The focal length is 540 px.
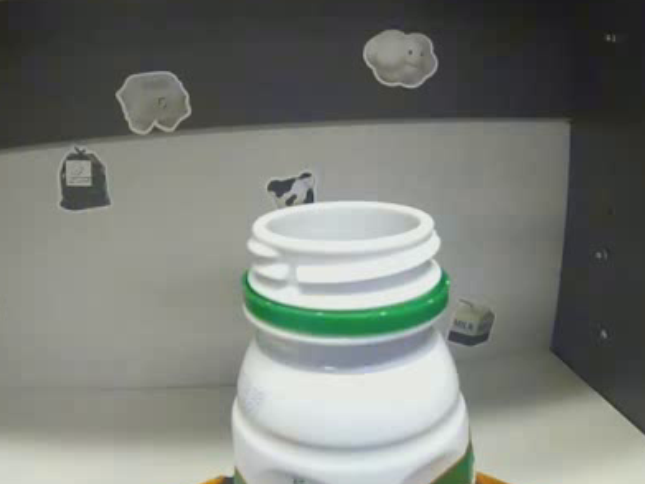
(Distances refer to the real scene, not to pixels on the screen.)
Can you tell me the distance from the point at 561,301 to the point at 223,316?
0.257 m

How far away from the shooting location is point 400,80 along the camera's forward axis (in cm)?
32.1

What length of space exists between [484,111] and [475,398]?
0.738 feet

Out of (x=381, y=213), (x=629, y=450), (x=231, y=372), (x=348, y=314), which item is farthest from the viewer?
(x=231, y=372)

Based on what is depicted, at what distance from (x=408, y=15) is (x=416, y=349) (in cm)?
29.3

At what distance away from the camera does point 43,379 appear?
0.361 m

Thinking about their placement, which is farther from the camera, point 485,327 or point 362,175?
point 485,327

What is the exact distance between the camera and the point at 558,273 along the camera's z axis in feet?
1.238

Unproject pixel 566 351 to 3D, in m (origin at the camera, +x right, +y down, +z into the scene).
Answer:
(0.189, 0.097, 0.372)

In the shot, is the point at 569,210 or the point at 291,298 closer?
the point at 291,298

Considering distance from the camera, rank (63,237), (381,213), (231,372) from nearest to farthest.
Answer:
1. (381,213)
2. (63,237)
3. (231,372)

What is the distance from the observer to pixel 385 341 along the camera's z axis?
0.264 feet

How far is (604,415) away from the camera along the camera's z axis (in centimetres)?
29.9

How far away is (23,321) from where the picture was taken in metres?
0.344

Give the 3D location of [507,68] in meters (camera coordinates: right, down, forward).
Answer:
(0.124, -0.134, 0.325)

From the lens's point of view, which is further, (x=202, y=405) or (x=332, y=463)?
(x=202, y=405)

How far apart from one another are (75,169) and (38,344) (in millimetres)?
154

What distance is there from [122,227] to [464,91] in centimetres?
24.7

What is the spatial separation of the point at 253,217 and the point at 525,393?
0.235 metres

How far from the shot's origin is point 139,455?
29.1 cm

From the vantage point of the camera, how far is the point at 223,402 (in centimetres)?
35.4

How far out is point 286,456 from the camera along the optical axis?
0.084m

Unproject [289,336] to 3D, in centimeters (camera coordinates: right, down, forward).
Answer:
(-0.5, 1.7, 8.2)
